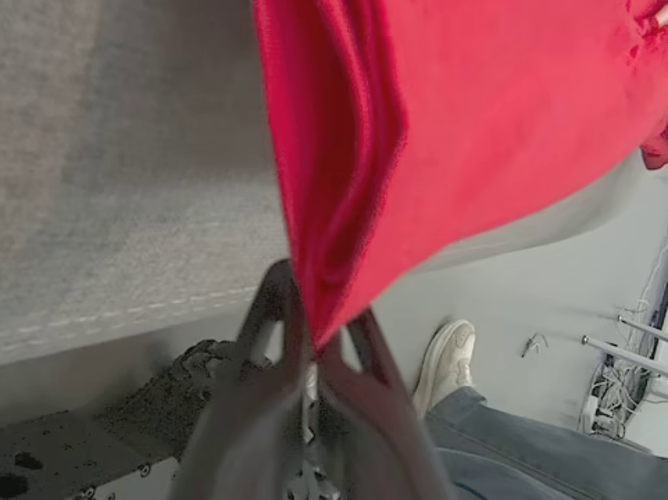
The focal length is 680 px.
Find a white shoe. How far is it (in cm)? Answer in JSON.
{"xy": [445, 375], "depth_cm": 116.5}
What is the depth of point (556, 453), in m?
0.95
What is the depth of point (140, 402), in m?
0.56
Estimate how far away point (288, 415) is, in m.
0.08
